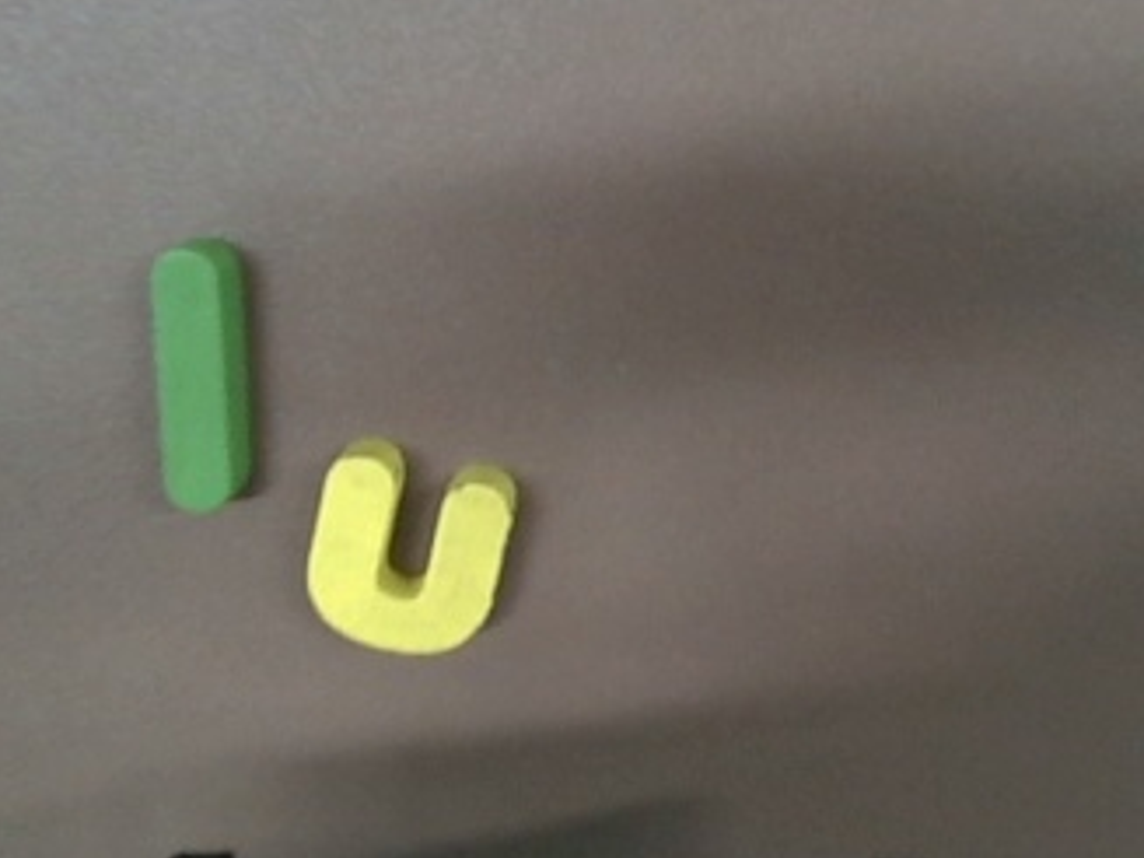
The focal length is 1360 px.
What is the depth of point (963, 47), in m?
0.160
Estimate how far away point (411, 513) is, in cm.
17.4
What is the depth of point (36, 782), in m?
0.182
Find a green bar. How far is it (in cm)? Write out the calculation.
Pixel: (204, 372)
Opposite edges: (197, 239), (210, 512)
Size in pixels = √((210 - 197)² + (512 - 239)²) = 273 px
True size ≈ 3.4 cm
Distance from the camera = focal length × true size / size in pixels = 1360 × 3.4 / 273 = 16.9 cm
